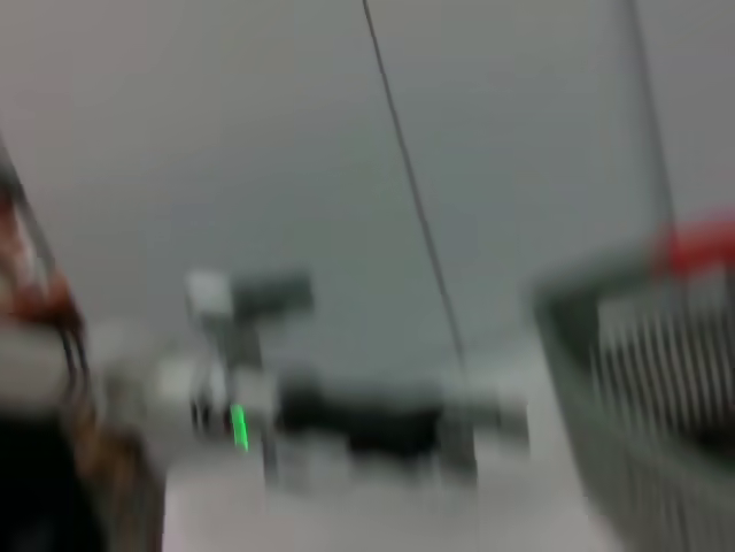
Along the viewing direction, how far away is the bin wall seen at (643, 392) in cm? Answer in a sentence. That's 57.7 centimeters.
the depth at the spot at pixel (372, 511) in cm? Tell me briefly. Depth: 70.0 centimeters.
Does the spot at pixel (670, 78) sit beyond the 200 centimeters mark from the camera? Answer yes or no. No.
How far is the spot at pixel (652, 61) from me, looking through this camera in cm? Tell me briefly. Roughly 76.8 centimeters.
